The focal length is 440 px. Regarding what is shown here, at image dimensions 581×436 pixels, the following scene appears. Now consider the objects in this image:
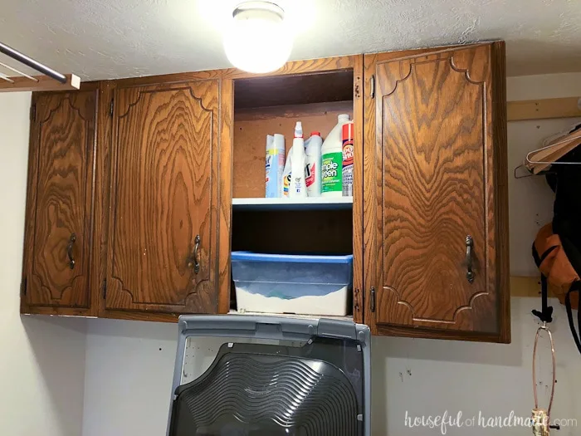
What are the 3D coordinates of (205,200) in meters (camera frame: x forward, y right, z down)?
(1.34, -0.26, -0.05)

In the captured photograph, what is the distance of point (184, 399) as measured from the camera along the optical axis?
4.08ft

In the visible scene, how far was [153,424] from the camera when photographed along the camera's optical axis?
173 centimetres

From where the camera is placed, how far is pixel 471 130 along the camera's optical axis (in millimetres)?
1151

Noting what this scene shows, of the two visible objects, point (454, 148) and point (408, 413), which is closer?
point (454, 148)

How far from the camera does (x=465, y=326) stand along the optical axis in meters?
1.12

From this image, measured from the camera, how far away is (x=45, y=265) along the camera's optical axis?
1467mm

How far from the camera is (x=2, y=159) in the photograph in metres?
1.45

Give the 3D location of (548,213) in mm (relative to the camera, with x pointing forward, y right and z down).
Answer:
(1441, 842, -14)

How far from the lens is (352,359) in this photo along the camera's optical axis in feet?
3.79

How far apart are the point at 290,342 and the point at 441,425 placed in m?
0.66

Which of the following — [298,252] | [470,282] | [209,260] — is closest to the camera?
[470,282]

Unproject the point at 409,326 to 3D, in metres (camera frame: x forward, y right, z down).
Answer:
(1.18, 0.32, 0.29)

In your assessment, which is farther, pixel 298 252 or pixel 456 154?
pixel 298 252

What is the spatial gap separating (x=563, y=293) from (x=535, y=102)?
24.4 inches

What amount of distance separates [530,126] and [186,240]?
1.18 meters

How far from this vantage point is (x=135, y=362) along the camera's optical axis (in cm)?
177

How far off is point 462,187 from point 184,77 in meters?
0.90

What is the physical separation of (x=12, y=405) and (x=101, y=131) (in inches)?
38.0

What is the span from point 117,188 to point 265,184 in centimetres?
49

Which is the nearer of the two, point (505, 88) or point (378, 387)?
point (505, 88)

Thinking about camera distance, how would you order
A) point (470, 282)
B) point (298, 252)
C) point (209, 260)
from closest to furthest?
point (470, 282), point (209, 260), point (298, 252)

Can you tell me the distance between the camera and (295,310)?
130 centimetres
